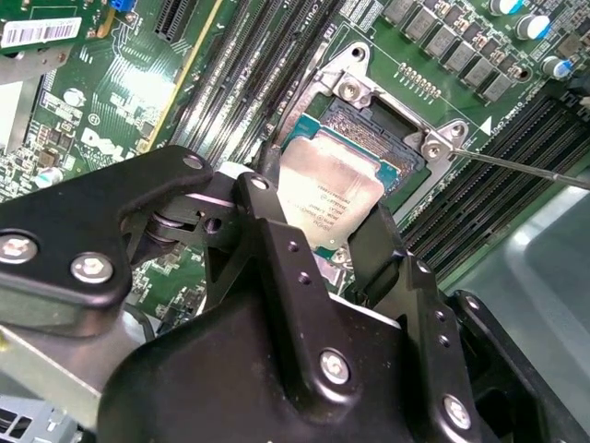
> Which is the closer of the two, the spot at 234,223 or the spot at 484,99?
the spot at 234,223
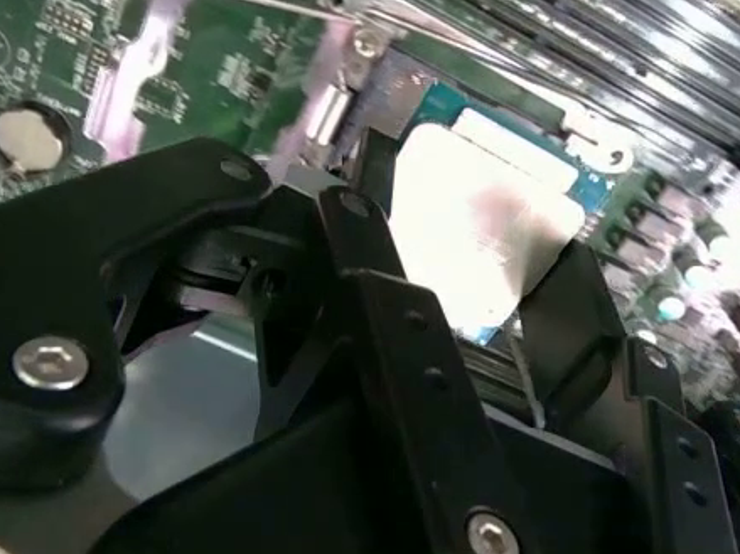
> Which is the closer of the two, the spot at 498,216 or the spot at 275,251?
the spot at 275,251
